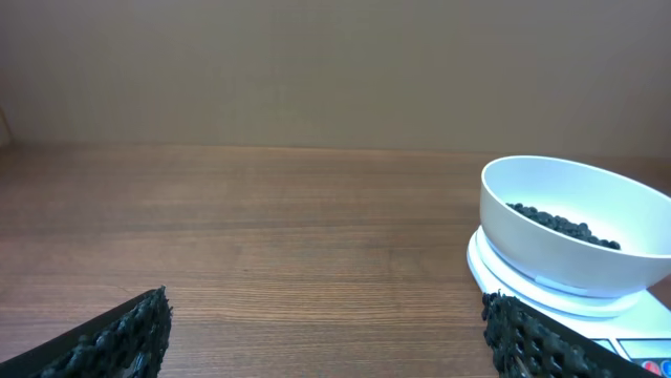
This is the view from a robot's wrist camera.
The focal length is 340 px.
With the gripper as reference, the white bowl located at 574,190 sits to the right.
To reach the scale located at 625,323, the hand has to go right.
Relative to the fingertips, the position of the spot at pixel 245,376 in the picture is lower.
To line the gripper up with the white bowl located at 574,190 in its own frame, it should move 10.2 in to the right and 3.5 in down.
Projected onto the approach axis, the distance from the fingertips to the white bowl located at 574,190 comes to 10.2 in.
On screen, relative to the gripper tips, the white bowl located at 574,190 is higher.
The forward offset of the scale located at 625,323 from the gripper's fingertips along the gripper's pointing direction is 5.2 in.
